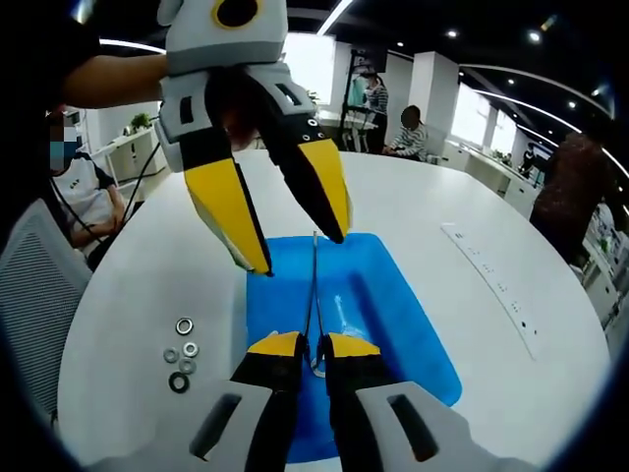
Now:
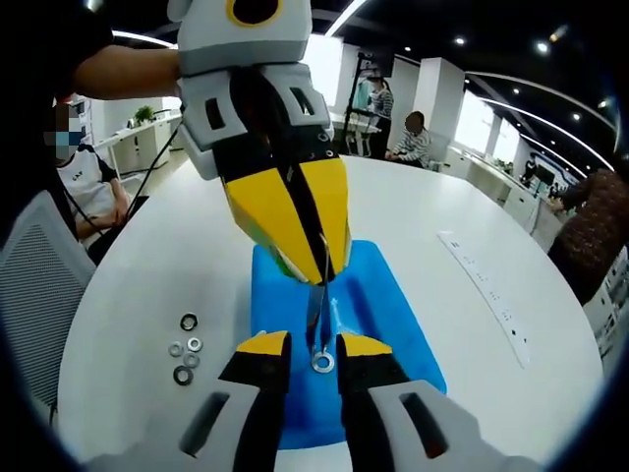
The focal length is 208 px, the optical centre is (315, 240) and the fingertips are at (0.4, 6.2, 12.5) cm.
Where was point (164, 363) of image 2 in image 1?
[160, 369]
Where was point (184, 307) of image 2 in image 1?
[180, 311]
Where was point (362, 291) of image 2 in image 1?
[366, 286]
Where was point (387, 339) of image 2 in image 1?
[394, 338]
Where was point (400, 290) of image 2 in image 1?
[407, 284]
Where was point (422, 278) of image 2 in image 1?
[428, 271]
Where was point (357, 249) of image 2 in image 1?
[358, 242]
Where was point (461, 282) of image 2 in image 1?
[468, 274]
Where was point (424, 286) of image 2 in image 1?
[430, 280]
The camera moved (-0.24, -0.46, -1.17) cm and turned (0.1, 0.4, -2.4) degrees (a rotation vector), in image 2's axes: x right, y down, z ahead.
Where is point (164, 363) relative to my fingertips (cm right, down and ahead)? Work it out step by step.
Match in image 1: (160, 369)
Lens distortion: too large to triangulate
Estimated depth ~ 12.2 cm
Right of the camera ~ -13.4 cm
Down from the camera ~ 10.9 cm
From the fingertips = (right, down, depth) - fingertips = (-13.4, 10.9, 12.2) - (0.4, 6.2, 12.5) = (-13.8, 4.7, -0.3) cm
Between the fingers? no
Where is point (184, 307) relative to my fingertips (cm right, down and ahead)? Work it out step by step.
Match in image 1: (180, 311)
Lens distortion: too large to triangulate
Estimated depth ~ 17.3 cm
Right of the camera ~ -13.4 cm
Down from the camera ~ 6.8 cm
From the fingertips = (right, down, depth) - fingertips = (-13.4, 6.8, 17.3) - (0.4, 6.2, 12.5) = (-13.8, 0.6, 4.8) cm
Between the fingers? no
